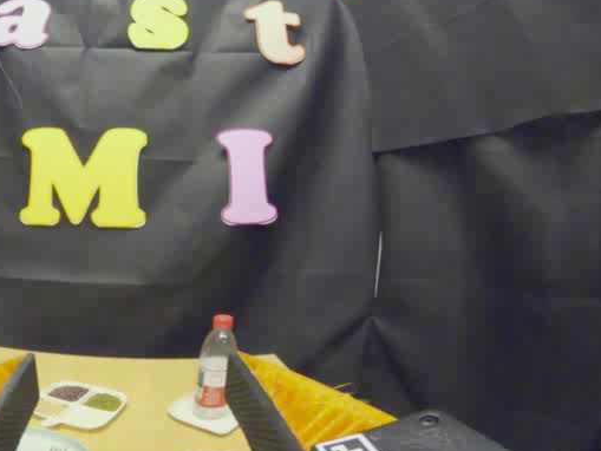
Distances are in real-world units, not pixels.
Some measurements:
* **dist pixel (371, 97) to pixel (188, 7):** 69.2 cm.
* **dist pixel (142, 327) to pixel (64, 249):** 33.8 cm.
* **dist pixel (245, 150) to pixel (255, 419):** 104.4 cm.
* **pixel (188, 7) vs pixel (255, 419) closest:** Pixel (255, 419).
* **estimated depth of pixel (245, 150):** 109.3 cm.
